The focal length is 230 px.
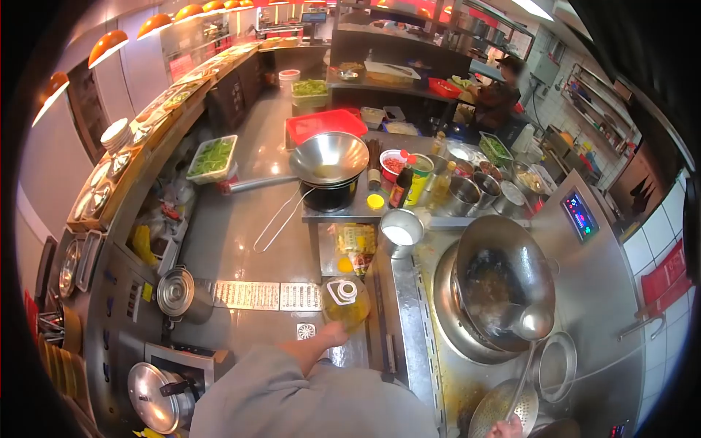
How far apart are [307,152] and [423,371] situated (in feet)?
2.56

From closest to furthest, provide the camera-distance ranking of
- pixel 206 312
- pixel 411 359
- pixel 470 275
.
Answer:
pixel 411 359 < pixel 470 275 < pixel 206 312

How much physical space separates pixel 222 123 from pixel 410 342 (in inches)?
97.02

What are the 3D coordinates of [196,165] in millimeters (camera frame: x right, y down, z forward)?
(-1455, -569, 1574)

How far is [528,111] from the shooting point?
2.63 m

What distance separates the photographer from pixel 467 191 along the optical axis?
0.90 metres

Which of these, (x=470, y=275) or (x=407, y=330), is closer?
(x=407, y=330)

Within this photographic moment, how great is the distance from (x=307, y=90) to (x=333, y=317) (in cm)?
197.8

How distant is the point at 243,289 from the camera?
1.45 m

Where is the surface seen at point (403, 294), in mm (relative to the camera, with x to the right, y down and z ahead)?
(134, 202, 668)

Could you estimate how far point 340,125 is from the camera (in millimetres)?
1049

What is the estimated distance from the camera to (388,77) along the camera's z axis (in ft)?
5.09

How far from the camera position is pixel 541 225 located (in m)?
0.91

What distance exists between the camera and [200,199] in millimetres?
1910

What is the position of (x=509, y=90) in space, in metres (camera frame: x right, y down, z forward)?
(1.268, -1.179, 1.328)

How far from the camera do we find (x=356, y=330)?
1317 millimetres

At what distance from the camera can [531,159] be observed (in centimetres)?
265.2

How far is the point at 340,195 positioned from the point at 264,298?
104.1 centimetres

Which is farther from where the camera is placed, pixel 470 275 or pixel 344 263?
pixel 344 263

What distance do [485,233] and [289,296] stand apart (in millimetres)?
1283

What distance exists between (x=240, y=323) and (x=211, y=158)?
56.43 inches

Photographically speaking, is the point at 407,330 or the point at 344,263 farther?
the point at 344,263

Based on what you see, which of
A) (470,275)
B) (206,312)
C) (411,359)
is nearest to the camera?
(411,359)
